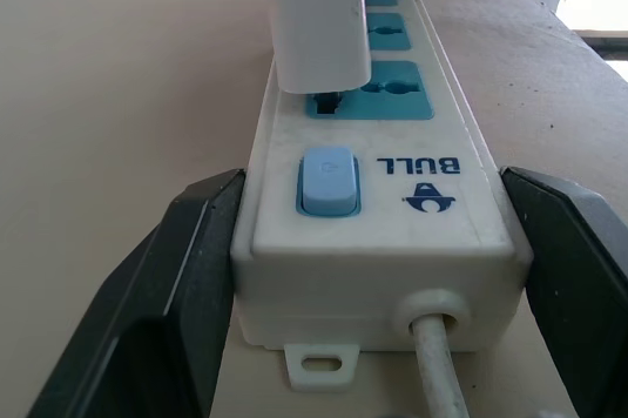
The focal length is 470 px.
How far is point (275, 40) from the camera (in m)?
0.11
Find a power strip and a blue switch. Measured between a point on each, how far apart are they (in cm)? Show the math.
Power strip: at (376, 208), depth ~ 9.2 cm
Blue switch: at (329, 184), depth ~ 9.3 cm
Offset in the image plane ~ 1.0 cm
Depth offset = 9.3 - 9.2 = 0.1 cm
Distance = sqrt(offset in the image plane**2 + depth offset**2) = sqrt(1.0**2 + 0.1**2) = 1.0 cm
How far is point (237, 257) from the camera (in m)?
0.08
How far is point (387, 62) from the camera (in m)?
0.14
